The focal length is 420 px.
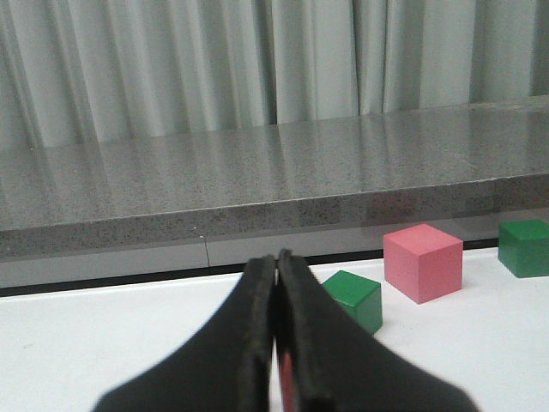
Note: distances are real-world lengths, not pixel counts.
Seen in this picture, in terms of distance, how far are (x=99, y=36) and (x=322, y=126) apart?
62.7 cm

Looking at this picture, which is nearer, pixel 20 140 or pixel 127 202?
pixel 127 202

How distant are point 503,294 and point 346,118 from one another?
2.399 ft

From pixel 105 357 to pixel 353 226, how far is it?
323 mm

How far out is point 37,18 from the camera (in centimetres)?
108.9

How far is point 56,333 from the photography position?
0.484 meters

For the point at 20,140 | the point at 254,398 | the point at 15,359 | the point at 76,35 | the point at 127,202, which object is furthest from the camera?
the point at 20,140

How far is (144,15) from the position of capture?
1.074 m

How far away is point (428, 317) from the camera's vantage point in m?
0.439

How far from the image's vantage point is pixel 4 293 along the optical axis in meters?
0.575

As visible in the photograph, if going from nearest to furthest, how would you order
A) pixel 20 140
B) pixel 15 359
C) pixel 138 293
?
pixel 15 359, pixel 138 293, pixel 20 140

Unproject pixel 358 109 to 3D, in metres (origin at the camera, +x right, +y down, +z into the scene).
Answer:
(0.232, -0.214, 1.166)

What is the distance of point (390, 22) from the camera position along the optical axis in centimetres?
108.2

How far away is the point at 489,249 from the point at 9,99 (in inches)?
47.75

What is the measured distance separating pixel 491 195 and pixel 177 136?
83.8cm

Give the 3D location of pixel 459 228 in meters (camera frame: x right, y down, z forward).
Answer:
(0.239, 0.054, 0.550)

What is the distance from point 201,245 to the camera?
567 millimetres

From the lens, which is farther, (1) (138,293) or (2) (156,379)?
(1) (138,293)

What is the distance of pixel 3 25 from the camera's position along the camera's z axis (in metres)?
1.107

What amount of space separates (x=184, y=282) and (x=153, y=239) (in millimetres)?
70

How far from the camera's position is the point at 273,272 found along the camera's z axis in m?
0.112

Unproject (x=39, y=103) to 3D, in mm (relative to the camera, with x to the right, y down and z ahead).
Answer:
(-625, -222, 1127)

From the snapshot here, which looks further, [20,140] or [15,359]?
[20,140]
